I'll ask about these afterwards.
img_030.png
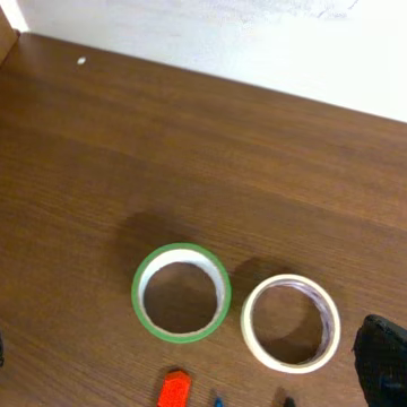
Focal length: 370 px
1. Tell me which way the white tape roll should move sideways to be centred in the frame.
left
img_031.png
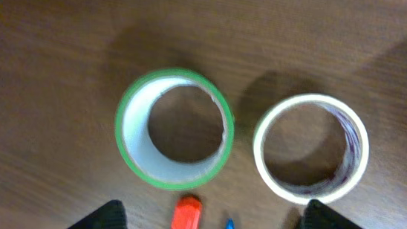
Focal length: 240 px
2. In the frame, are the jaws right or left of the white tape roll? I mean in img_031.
left
